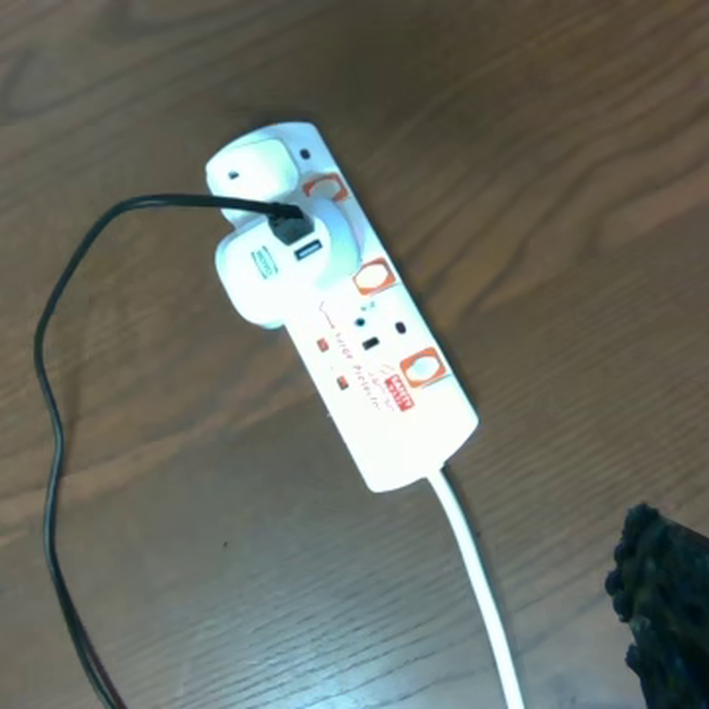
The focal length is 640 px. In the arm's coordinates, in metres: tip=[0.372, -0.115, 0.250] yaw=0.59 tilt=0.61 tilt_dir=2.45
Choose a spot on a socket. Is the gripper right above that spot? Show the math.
Socket: pixel (347, 316)
Spot straight below the gripper: (368, 489)
Gap right in the image ~ -0.008 m
Gap up in the image ~ 0.091 m
Image right, in the arm's axes = (cos(yaw), sin(yaw)) = (cos(0.59), sin(0.59)) = (0.831, 0.556)
Image up, in the arm's axes = (-sin(yaw), cos(yaw)) = (-0.556, 0.831)
Move = gap right * image right + gap up * image up = -0.008 * (0.831, 0.556) + 0.091 * (-0.556, 0.831) = (-0.057, 0.071) m
Goal = tip + move = (0.372, -0.115) + (-0.057, 0.071) = (0.315, -0.044) m
Length of the move = sqrt((-0.057)**2 + 0.071**2) = 0.091 m
Lined up (within 0.02 m)? 0.091 >= 0.02, so no
